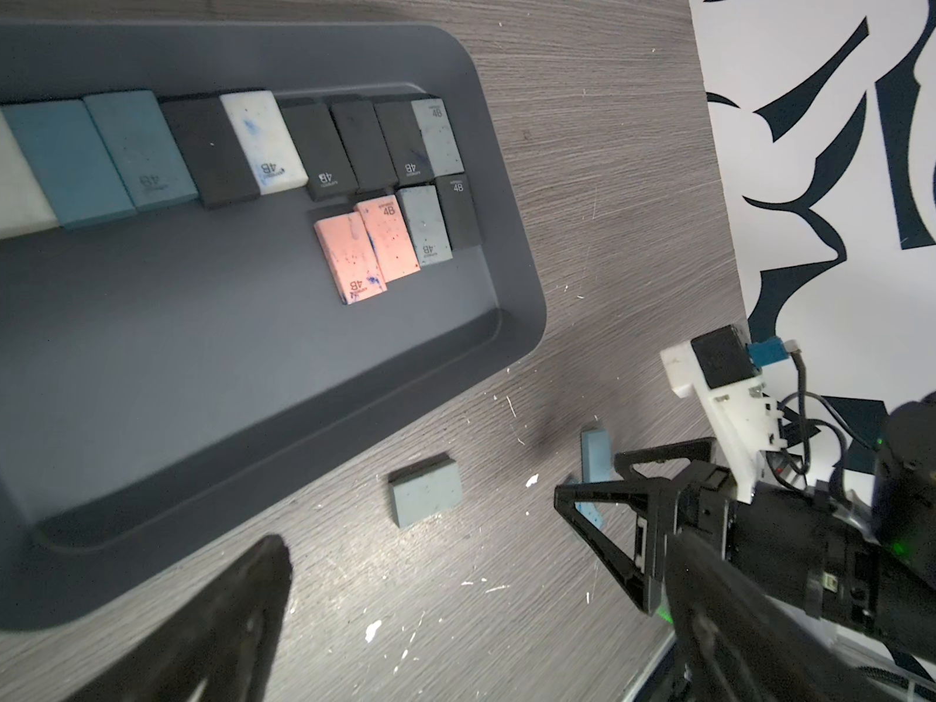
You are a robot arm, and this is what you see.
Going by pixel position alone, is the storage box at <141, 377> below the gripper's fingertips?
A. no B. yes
A.
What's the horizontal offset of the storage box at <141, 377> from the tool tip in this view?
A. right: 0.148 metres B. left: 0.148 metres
B.
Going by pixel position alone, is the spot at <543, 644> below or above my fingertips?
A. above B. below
B.
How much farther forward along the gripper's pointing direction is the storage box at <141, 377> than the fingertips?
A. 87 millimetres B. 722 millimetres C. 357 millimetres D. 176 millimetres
A.
